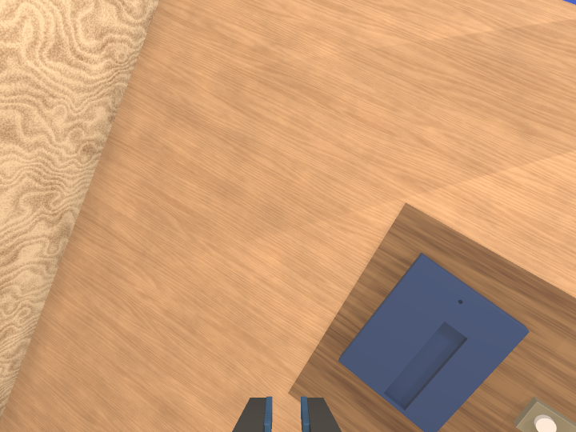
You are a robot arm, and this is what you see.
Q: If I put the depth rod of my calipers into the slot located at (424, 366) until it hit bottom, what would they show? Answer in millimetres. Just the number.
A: 9
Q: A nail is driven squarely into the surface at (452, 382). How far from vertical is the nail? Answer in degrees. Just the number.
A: 0
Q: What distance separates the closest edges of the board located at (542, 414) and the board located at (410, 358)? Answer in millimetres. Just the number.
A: 52
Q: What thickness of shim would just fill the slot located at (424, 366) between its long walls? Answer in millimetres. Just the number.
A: 28
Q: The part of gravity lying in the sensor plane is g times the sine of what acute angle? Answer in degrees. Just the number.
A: 19
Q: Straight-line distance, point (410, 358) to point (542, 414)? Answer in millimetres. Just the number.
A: 137
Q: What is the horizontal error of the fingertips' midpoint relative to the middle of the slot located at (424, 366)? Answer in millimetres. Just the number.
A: 119
